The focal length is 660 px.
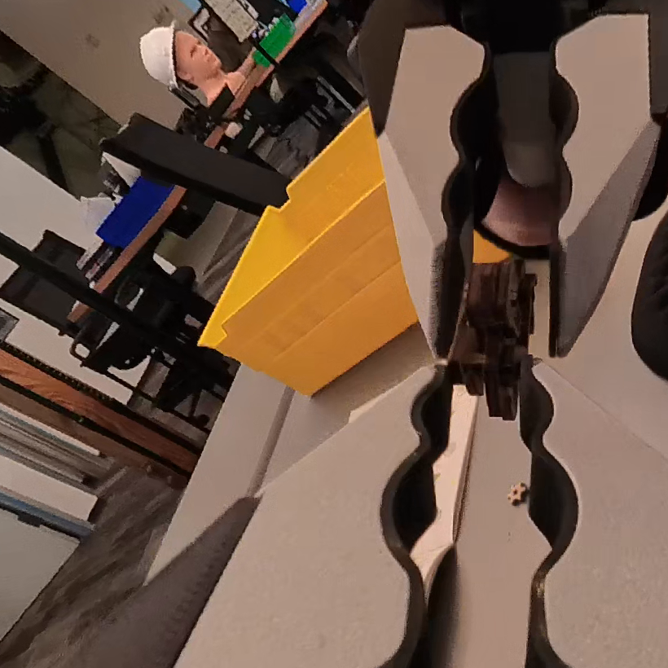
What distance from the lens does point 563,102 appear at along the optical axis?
178mm

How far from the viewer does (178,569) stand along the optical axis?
0.285 ft

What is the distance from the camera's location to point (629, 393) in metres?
0.284

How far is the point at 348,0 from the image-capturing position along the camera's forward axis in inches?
42.81

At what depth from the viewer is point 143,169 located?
1290 millimetres

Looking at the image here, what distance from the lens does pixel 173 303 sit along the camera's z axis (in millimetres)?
2745

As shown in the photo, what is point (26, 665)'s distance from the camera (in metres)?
3.573

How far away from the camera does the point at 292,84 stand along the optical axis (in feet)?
14.801

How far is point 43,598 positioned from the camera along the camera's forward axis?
412.2 centimetres
